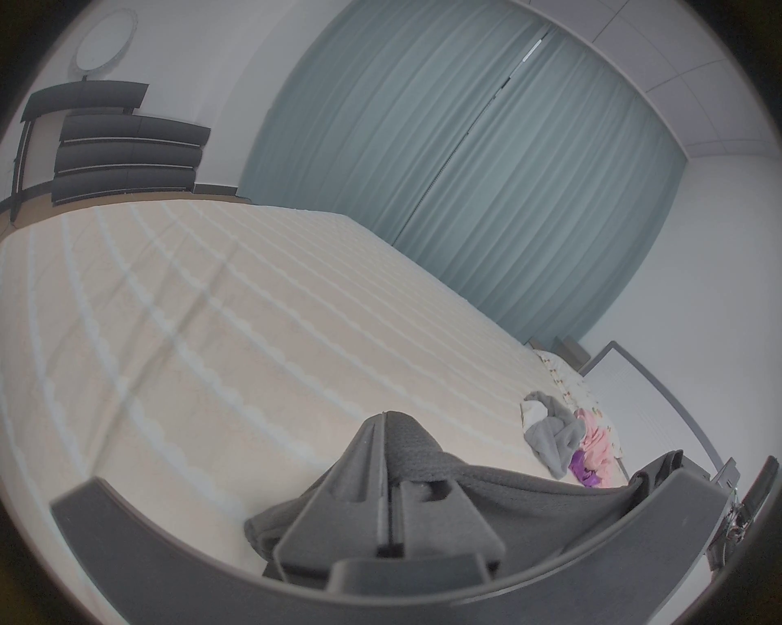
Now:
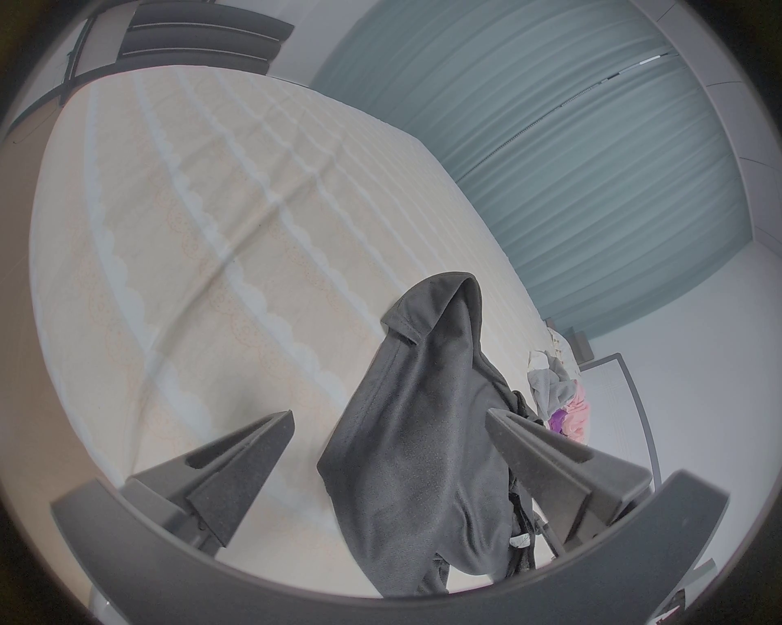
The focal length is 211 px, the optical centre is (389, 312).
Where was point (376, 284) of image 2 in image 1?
[255, 465]
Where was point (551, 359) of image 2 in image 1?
[547, 400]
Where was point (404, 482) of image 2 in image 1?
out of view
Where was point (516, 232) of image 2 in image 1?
[468, 270]
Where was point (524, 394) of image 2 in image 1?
[527, 467]
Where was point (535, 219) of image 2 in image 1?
[481, 251]
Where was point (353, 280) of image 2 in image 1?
[222, 473]
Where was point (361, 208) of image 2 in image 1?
[236, 352]
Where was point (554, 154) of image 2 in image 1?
[478, 182]
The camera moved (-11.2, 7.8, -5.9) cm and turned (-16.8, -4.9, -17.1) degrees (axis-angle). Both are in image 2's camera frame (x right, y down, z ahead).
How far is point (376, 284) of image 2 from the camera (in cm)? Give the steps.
Same point in image 1: (255, 465)
Lens distortion: too large to triangulate
Depth by eye ≈ 23.0 cm
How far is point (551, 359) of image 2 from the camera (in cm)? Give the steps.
Same point in image 1: (547, 400)
Lens distortion: too large to triangulate
Depth by eye ≈ 58.2 cm
